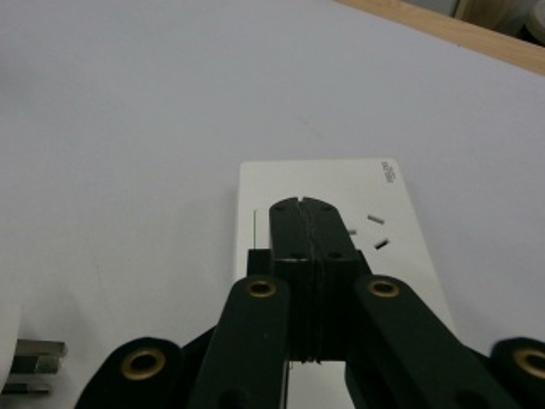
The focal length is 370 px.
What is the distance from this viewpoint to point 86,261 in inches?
7.37

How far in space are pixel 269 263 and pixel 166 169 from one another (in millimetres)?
163

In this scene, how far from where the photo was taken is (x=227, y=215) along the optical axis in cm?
20.6

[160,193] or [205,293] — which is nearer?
[205,293]

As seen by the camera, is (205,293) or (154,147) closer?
(205,293)

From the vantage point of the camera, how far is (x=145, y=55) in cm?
32.0

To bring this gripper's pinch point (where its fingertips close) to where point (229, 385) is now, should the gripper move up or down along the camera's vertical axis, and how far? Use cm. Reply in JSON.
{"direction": "down", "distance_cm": 1.8}

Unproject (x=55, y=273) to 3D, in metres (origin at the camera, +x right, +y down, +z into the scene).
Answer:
(-0.109, 0.034, 0.183)

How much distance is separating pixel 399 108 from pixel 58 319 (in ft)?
0.810

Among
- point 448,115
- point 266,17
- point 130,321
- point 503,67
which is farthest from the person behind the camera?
point 266,17

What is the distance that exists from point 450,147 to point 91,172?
229 millimetres

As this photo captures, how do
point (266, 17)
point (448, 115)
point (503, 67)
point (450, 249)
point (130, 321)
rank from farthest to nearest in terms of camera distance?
point (266, 17) > point (503, 67) > point (448, 115) > point (450, 249) > point (130, 321)

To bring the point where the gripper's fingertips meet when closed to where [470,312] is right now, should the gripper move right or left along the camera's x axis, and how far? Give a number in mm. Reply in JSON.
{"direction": "right", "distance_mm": 83}

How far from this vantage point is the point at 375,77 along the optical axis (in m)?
0.293

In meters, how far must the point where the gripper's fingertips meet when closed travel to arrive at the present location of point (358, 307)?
0.046

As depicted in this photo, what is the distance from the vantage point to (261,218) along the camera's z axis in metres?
0.173

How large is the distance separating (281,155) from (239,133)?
0.118ft

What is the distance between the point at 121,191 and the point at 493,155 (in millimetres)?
231

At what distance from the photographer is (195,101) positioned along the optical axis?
275mm

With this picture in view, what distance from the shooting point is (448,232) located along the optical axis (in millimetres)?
198

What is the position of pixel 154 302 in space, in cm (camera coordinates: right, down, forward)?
(-5.5, 4.6, 17.3)

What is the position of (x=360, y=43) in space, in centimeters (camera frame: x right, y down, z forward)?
(7.8, -14.3, 32.9)

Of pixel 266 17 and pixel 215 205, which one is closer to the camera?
pixel 215 205

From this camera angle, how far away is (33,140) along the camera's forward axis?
0.814 feet

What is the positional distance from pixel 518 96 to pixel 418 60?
81 millimetres

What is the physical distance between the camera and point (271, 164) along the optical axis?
0.198 meters

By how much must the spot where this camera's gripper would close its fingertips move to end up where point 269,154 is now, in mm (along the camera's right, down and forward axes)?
(-9, -39, 125)
